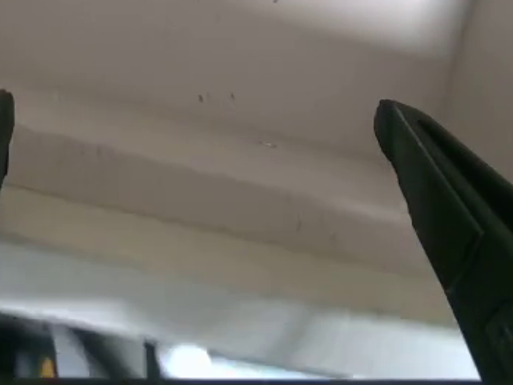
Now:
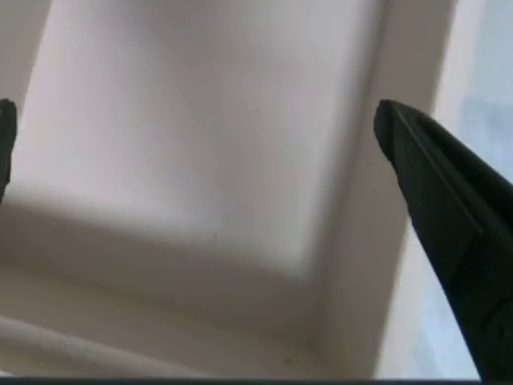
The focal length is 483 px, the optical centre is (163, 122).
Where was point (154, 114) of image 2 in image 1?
[110, 37]
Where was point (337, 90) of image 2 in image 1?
out of view
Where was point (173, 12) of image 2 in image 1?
out of view
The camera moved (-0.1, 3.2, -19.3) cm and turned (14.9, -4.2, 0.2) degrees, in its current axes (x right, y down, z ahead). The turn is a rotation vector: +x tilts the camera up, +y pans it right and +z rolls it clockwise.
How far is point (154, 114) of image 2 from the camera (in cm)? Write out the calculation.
Match in image 1: (110, 37)
Lens distortion: small
Corrected for the turn = (110, 37) rotated by (-14.9, 4.2, -0.2) degrees = (146, 164)
Disparity in y = 164 − 114 = 50 px
Pixels from centre = 164 − 122 = 42 px
Depth = (focal length × move down − pixels from centre × move ahead) / disparity = (483 × 3.2 − 42 × (-19.3)) / 50 = (1545.6 − (-810.6)) / 50 = 2356.2 / 50 = 47.1 cm
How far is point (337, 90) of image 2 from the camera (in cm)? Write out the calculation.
Match in image 1: out of view, so can't triangulate
Depth by eye ≈ 45.9 cm
